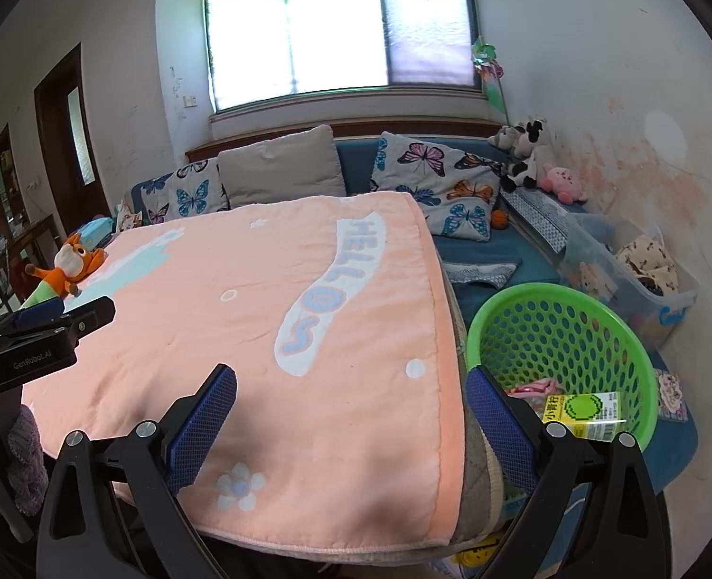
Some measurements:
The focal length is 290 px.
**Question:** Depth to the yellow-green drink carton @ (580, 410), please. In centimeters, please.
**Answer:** The yellow-green drink carton @ (580, 410) sits about 23.1 centimeters away.

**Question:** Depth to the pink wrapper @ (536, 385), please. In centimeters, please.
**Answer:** The pink wrapper @ (536, 385) sits about 37.2 centimeters away.

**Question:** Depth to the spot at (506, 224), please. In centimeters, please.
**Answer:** The spot at (506, 224) sits about 115.8 centimeters away.

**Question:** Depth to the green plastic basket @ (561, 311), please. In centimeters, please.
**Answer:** The green plastic basket @ (561, 311) sits about 33.7 centimeters away.

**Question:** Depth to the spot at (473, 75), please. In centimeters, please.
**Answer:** The spot at (473, 75) sits about 156.6 centimeters away.

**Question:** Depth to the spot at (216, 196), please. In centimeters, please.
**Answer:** The spot at (216, 196) sits about 129.4 centimeters away.

